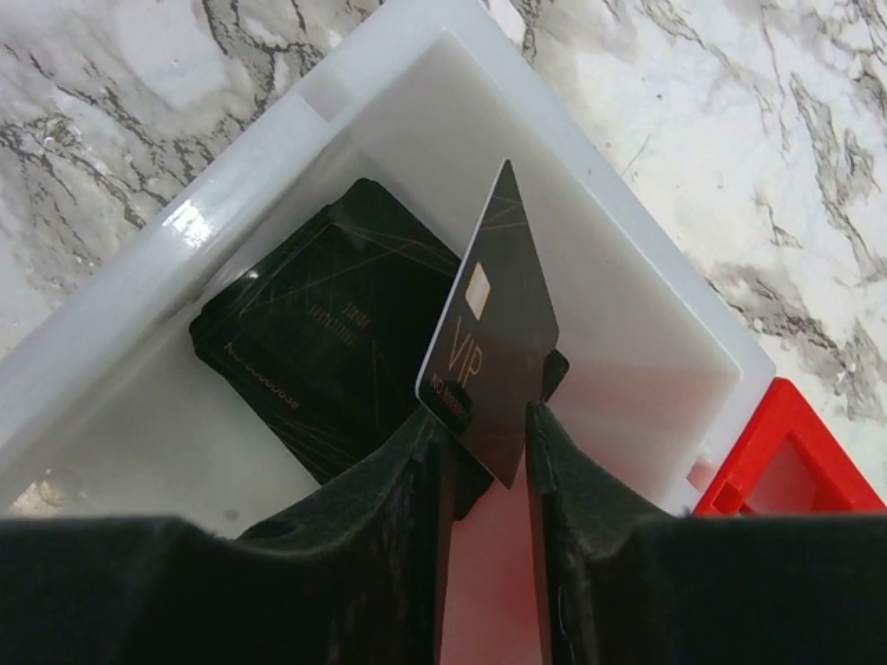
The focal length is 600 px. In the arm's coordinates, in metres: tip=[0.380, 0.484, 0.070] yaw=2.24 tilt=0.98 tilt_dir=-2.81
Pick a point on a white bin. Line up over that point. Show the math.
White bin: at (101, 408)
Where the gripper would land: (428, 398)
Error right in the image ≈ -0.088 m
Error up in the image ≈ 0.001 m
Image right, in the arm's axes = (cos(yaw), sin(yaw)) = (cos(2.24), sin(2.24)) = (-0.620, 0.784)
Image up, in the arm's axes = (-sin(yaw), cos(yaw)) = (-0.784, -0.620)
Move = error right · image right + error up · image up = -0.088 · (-0.620, 0.784) + 0.001 · (-0.784, -0.620) = (0.054, -0.070) m
Goal = tip + move = (0.380, 0.484) + (0.054, -0.070) = (0.434, 0.414) m
Distance to move = √(0.054² + (-0.070)²) = 0.088 m
Lined up before the move (within 0.02 m)? 0.088 ≥ 0.02, so no
